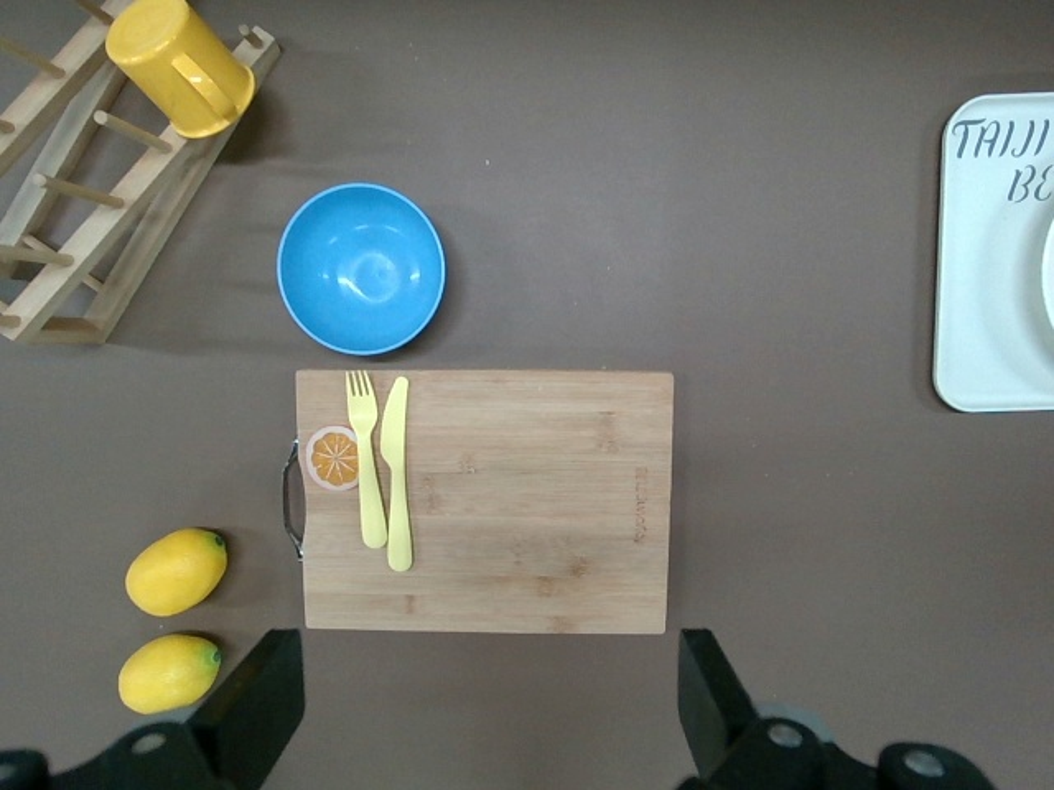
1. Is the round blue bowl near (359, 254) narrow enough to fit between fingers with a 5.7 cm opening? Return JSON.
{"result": false}
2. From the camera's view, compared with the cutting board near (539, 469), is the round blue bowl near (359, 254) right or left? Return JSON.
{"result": "left"}
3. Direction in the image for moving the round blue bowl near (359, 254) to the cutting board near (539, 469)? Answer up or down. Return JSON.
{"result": "down"}
